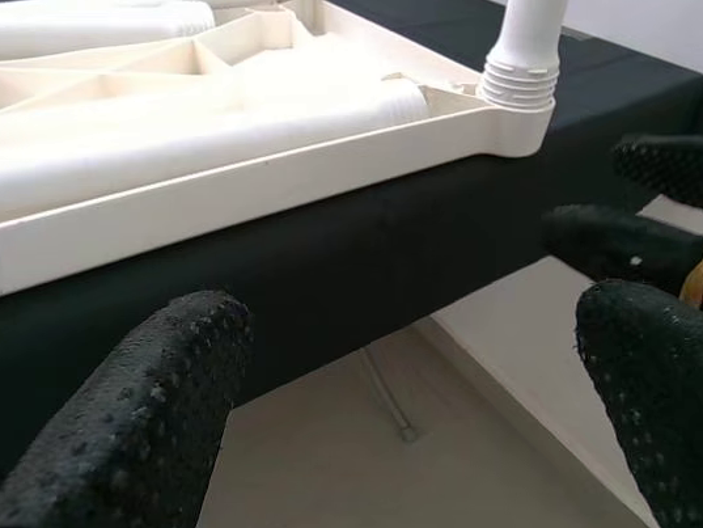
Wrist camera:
(1) Find out if pixel (254, 206) is farther than 140 mm from the camera
(1) No (2) Yes
Solution: 2
(2) Need the farther of pixel (9, 290) and pixel (525, 42) from the camera.
(1) pixel (9, 290) (2) pixel (525, 42)
Solution: 2
(3) which of pixel (83, 333) and pixel (252, 4) does the camera see from farther away
(1) pixel (83, 333) (2) pixel (252, 4)
Solution: 2
(4) Need the camera-distance difference: pixel (394, 92) minus pixel (101, 296).
(1) 79 mm (2) 38 mm
Solution: 1
(5) Roughly how far is pixel (83, 333) from pixel (525, 42) in the actual scene?
(1) 511 mm (2) 295 mm (3) 886 mm (4) 1538 mm
Solution: 2
